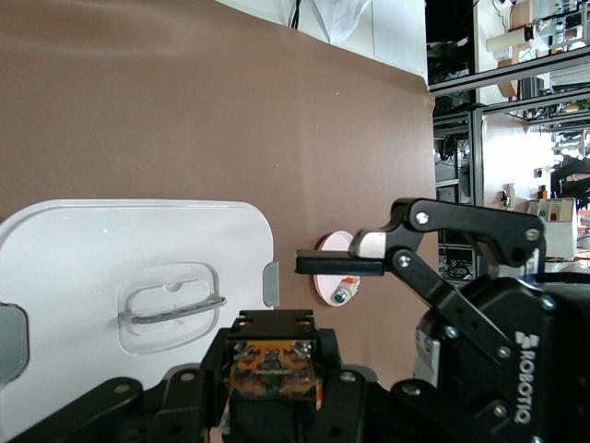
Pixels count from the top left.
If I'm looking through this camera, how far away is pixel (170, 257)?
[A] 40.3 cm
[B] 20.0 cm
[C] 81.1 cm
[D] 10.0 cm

A

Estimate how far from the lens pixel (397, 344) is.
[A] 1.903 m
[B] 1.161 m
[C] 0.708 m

B

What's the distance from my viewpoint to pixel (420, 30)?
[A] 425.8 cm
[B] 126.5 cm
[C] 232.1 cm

B

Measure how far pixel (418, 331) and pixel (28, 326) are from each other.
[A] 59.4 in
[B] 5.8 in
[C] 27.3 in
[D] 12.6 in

D

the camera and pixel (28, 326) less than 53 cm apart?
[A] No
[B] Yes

B

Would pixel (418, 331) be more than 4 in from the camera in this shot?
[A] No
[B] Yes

B

